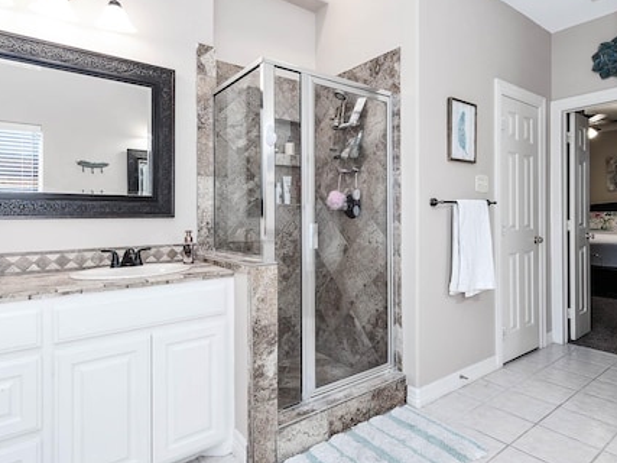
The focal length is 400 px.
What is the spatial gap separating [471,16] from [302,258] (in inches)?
80.0

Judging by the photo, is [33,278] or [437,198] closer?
[33,278]

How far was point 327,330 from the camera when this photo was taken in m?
2.37

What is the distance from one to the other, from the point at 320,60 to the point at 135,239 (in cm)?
190

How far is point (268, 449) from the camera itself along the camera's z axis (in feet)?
6.04

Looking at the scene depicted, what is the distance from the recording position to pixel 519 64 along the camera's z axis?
297 centimetres

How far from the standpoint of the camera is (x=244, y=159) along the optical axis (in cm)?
220

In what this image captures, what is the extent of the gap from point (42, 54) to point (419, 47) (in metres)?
1.96

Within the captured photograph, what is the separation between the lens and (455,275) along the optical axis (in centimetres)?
248

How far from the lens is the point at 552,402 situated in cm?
235

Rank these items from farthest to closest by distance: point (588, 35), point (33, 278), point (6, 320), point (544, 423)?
point (588, 35) → point (544, 423) → point (33, 278) → point (6, 320)

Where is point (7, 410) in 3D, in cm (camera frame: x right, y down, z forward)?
(-101, 60, 144)

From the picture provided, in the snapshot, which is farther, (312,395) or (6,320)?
(312,395)

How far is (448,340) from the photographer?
99.9 inches

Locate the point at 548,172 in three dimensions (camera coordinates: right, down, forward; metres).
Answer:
(2.10, -0.51, 3.29)

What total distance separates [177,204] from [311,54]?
166 centimetres

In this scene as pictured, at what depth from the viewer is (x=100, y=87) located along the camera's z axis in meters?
2.07

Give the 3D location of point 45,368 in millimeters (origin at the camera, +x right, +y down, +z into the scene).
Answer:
(-923, 481, 1492)

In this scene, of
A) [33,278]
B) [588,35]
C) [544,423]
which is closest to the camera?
[33,278]

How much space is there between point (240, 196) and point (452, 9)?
72.3 inches

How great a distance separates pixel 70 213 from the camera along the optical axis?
6.56 ft

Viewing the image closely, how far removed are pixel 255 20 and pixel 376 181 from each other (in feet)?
4.74

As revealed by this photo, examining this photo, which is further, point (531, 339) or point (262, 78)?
point (531, 339)
